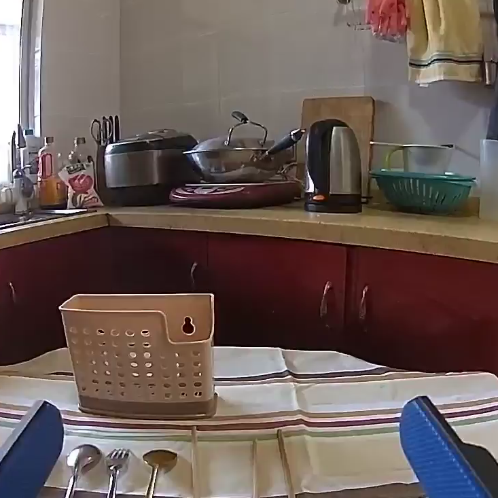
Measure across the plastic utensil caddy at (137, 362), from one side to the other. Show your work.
Physical span ≈ 15.9 cm
Edge pixels: (137, 296), (138, 418)
Span in pixels = sqrt((138 - 137)^2 + (418 - 296)^2) = 122 px
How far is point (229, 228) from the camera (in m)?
0.95
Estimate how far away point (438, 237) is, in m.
0.69
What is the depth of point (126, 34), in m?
1.74
